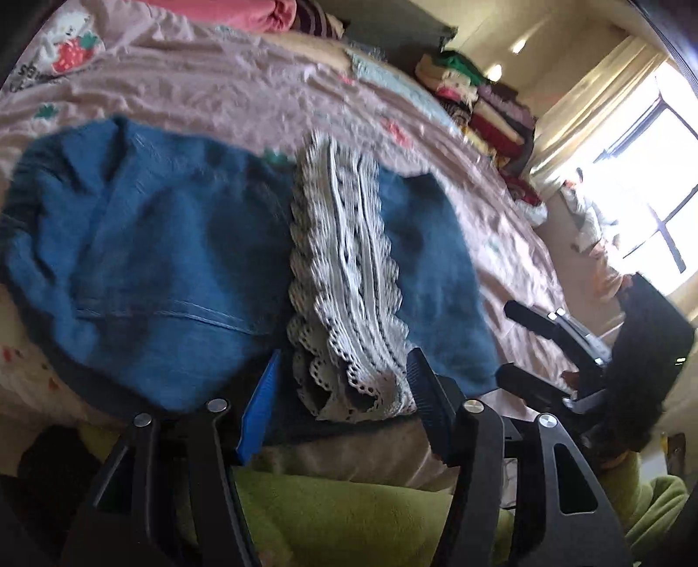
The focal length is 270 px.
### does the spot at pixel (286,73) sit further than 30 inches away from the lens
no

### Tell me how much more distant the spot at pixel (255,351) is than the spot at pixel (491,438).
2.3 inches

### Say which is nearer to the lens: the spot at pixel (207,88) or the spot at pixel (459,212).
the spot at pixel (207,88)

